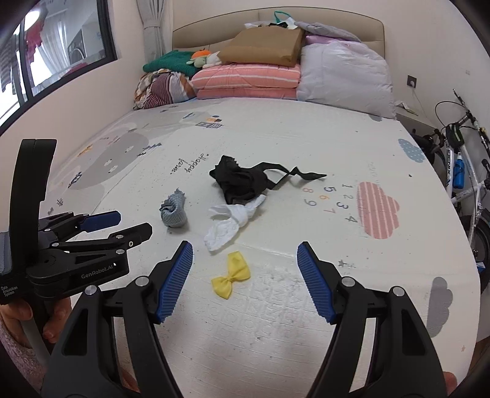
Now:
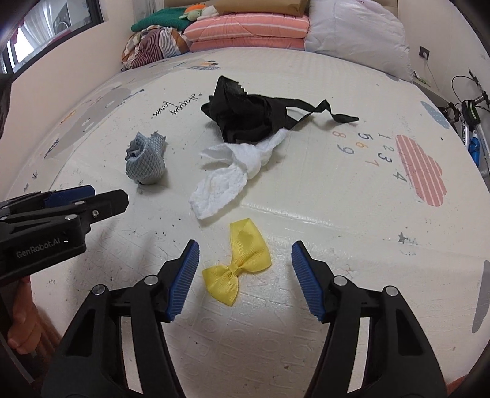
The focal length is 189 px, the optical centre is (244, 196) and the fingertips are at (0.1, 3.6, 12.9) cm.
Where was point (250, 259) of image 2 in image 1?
[238, 273]
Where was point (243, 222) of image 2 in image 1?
[234, 253]
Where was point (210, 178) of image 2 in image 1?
[216, 226]
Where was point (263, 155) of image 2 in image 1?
[249, 212]
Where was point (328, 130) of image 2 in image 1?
[300, 187]
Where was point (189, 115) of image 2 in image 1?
[200, 174]
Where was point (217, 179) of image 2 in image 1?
[220, 227]
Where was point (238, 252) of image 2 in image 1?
[231, 269]
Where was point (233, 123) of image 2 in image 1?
[230, 189]
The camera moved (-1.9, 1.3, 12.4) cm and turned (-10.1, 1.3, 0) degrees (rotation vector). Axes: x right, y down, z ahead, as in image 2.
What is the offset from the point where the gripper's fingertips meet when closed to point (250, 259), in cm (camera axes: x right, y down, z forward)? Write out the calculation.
In image 1: (238, 273)
Lens distortion: too large to triangulate
Estimated depth: about 14.4 cm
Right of the camera = (x - centre x) * depth / focal length = (250 - 244) * 14.4 / 189 = 0.5 cm
Down from the camera = (y - centre y) * depth / focal length = (259 - 196) * 14.4 / 189 = 4.8 cm
Offset = (right, down, depth) - fingertips = (0.5, 4.8, 14.4) - (0.1, 3.6, 12.9) = (0.4, 1.2, 1.5) cm
Between the fingers? maybe
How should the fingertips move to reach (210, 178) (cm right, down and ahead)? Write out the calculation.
In image 1: (216, 226)
Lens distortion: too large to triangulate
Estimated depth: about 19.1 cm
Right of the camera = (x - centre x) * depth / focal length = (210 - 244) * 19.1 / 189 = -3.4 cm
Down from the camera = (y - centre y) * depth / focal length = (178 - 196) * 19.1 / 189 = -1.8 cm
Offset = (right, down, depth) - fingertips = (-3.4, -1.8, 19.1) - (0.1, 3.6, 12.9) = (-3.5, -5.4, 6.2) cm
Between the fingers? no
